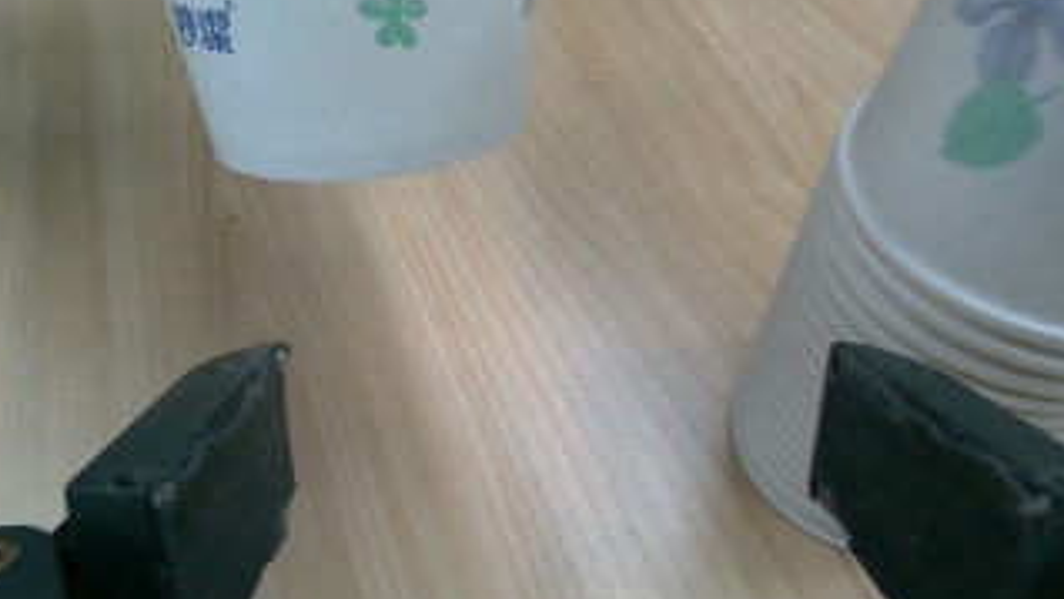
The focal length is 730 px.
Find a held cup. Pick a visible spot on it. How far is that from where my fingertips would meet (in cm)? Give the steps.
Where the fingertips would meet: pixel (551, 390), depth: about 11.2 cm
Held cup: pixel (356, 48), depth: about 9.6 cm
Ahead = object depth - fingertip depth = 9.6 - 11.2 = -1.6 cm
Right of the fingertips: about -2.7 cm
Down from the fingertips: about -4.6 cm
Distance = sqrt(ahead^2 + right^2 + down^2) = sqrt((-1.6)^2 + (-2.7)^2 + (-4.6)^2) = 5.6 cm
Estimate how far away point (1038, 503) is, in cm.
6.3
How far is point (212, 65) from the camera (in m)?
0.10
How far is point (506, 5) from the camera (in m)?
0.10
